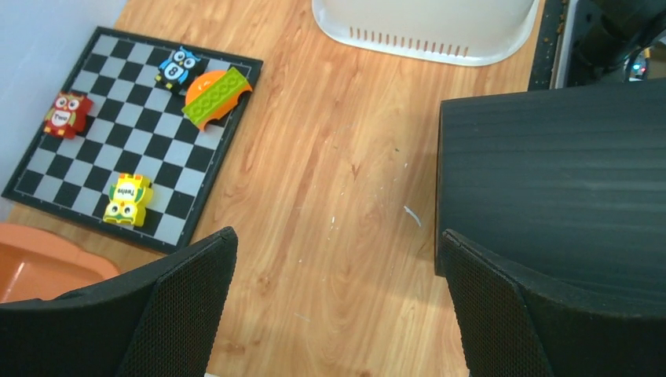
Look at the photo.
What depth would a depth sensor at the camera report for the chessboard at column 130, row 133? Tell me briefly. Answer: It's 512 millimetres away.
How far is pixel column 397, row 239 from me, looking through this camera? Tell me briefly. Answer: About 447 millimetres.
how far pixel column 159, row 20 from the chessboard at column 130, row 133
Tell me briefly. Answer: Close to 232 millimetres.
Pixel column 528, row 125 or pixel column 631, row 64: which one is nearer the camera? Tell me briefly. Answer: Pixel column 528, row 125 is nearer the lens.
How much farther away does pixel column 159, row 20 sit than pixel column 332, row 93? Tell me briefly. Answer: 78 millimetres farther.
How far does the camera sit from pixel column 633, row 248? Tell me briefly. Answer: 248 millimetres from the camera.
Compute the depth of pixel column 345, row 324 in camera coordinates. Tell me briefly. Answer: Depth: 426 millimetres.
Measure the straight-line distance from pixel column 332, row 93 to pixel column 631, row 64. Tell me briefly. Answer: Best guess: 409 millimetres.
